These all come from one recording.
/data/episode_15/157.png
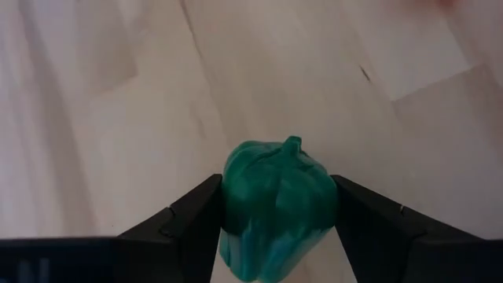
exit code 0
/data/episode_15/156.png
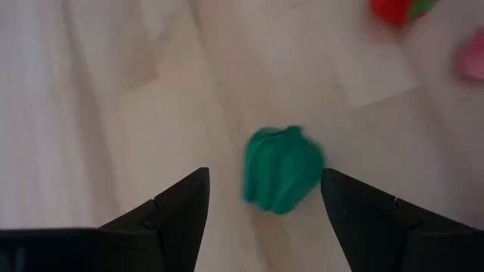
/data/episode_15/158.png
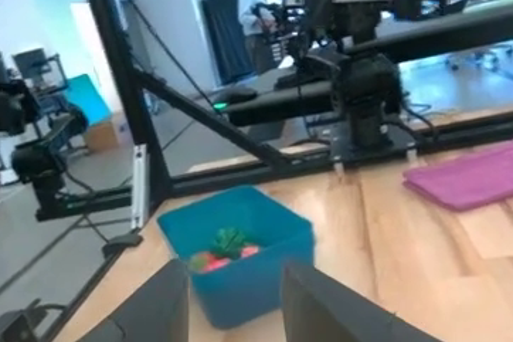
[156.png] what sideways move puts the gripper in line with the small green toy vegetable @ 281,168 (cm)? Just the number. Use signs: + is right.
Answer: +1.1
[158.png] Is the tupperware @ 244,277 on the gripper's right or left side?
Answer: right
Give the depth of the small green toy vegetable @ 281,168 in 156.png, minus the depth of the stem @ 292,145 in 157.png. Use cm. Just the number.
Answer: 4.1
